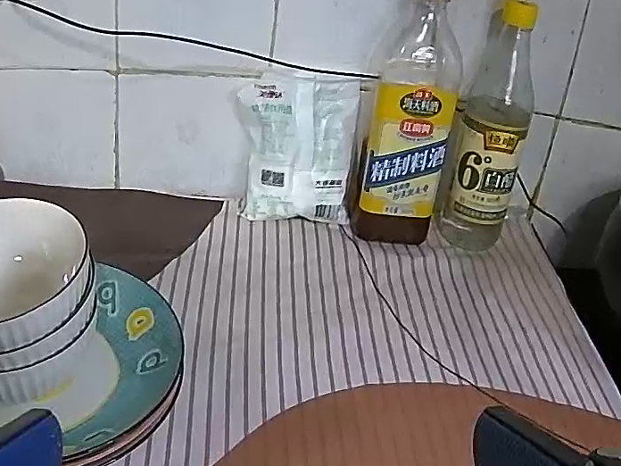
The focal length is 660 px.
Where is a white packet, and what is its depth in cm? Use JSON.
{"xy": [299, 123], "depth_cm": 62.3}
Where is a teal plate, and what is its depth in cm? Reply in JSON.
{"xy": [125, 378], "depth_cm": 43.7}
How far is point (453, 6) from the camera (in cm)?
58.0
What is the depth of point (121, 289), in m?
0.48
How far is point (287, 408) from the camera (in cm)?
45.9
